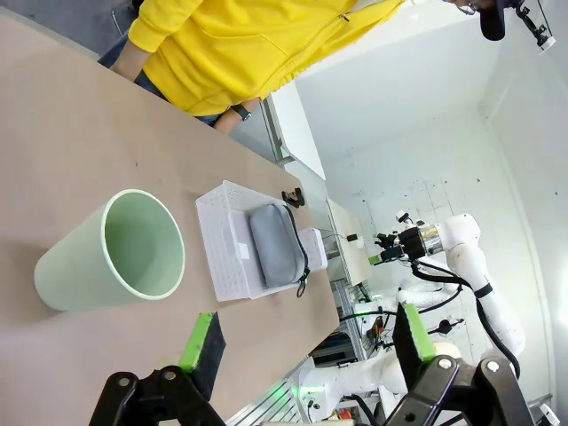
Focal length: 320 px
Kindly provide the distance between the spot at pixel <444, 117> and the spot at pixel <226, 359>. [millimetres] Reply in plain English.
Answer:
A straight line from the spot at pixel <444, 117> to the spot at pixel <226, 359> would be 3707 millimetres long.
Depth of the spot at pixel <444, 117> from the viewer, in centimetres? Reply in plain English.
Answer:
From the viewpoint of this photo, the spot at pixel <444, 117> is 331.6 centimetres away.
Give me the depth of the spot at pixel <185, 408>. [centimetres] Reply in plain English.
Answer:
The spot at pixel <185, 408> appears at a camera distance of 8.2 centimetres.
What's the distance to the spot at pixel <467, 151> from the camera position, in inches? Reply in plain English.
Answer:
The camera sees the spot at pixel <467, 151> at a depth of 127.2 inches.
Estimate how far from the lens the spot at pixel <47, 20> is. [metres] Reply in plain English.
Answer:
The estimated depth of the spot at pixel <47, 20> from the camera is 1.124 metres.
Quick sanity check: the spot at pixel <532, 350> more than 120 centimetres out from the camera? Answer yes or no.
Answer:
yes
